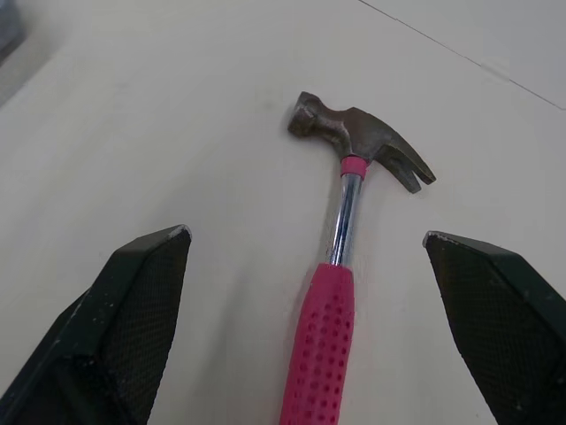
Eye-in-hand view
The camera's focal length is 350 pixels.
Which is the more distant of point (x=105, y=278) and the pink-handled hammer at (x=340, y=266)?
pink-handled hammer at (x=340, y=266)
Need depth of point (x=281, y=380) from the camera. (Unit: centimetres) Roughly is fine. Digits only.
13
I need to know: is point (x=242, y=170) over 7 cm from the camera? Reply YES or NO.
YES
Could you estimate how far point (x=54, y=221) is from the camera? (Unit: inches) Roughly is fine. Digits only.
5
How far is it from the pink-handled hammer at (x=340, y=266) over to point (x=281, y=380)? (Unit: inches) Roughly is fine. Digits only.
2
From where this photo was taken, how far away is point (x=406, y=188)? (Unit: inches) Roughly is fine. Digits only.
7
